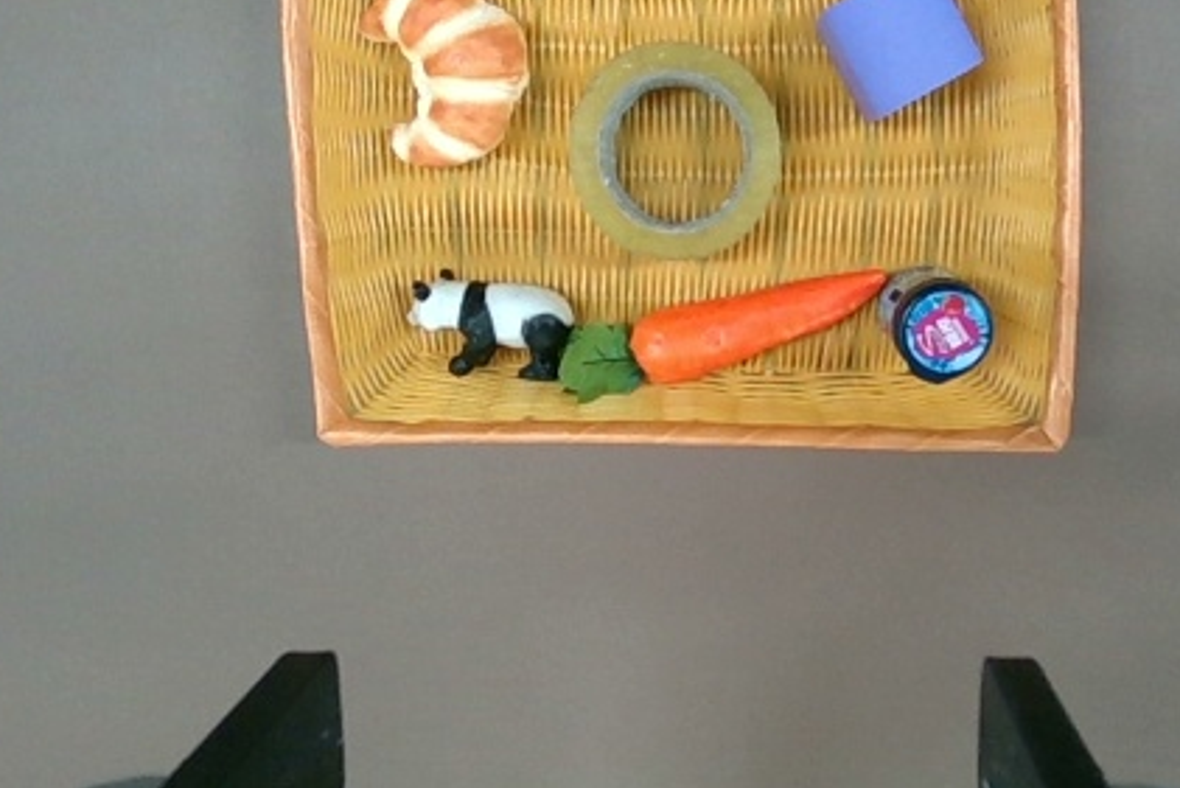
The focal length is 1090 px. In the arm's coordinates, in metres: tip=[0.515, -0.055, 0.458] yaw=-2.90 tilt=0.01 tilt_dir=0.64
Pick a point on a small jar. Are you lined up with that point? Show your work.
Small jar: pixel (940, 326)
Going straight down, the gripper lands at: (721, 353)
Error right in the image ≈ 0.107 m
Error up in the image ≈ 0.020 m
Image right, in the arm's axes = (cos(yaw), sin(yaw)) = (cos(-2.90), sin(-2.90)) = (-0.971, -0.239)
Image up, in the arm's axes = (-sin(yaw), cos(yaw)) = (0.239, -0.971)
Move = error right · image right + error up · image up = 0.107 · (-0.971, -0.239) + 0.020 · (0.239, -0.971) = (-0.099, -0.045) m
New position = tip + move = (0.515, -0.055) + (-0.099, -0.045) = (0.416, -0.100) m
Distance to move = √((-0.099)² + (-0.045)²) = 0.109 m
Lined up (within 0.02 m)? 0.109 ≥ 0.02, so no
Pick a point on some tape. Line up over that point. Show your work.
Tape: pixel (648, 68)
Going straight down, the gripper lands at: (721, 353)
Error right in the image ≈ -0.035 m
Error up in the image ≈ 0.151 m
Image right, in the arm's axes = (cos(yaw), sin(yaw)) = (cos(-2.90), sin(-2.90)) = (-0.971, -0.239)
Image up, in the arm's axes = (-sin(yaw), cos(yaw)) = (0.239, -0.971)
Move = error right · image right + error up · image up = -0.035 · (-0.971, -0.239) + 0.151 · (0.239, -0.971) = (0.070, -0.138) m
New position = tip + move = (0.515, -0.055) + (0.070, -0.138) = (0.585, -0.193) m
Distance to move = √(0.070² + (-0.138)²) = 0.155 m
Already lined up (within 0.02 m)? 0.155 ≥ 0.02, so no
